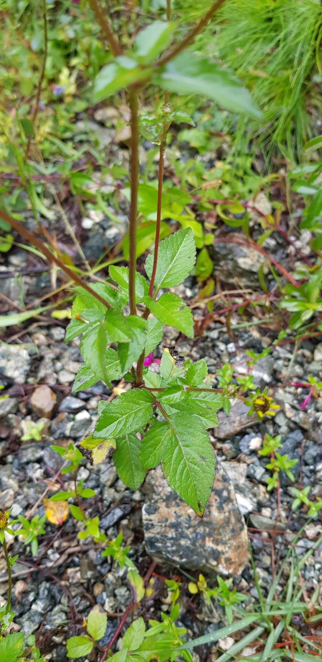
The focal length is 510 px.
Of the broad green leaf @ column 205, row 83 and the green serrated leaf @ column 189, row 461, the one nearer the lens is the broad green leaf.
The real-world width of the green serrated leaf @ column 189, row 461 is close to 1.6 inches.
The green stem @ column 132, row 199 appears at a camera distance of 10.9 inches.
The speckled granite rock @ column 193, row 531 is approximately 4.2 inches in width.
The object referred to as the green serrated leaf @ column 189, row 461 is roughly 3.2 inches long.
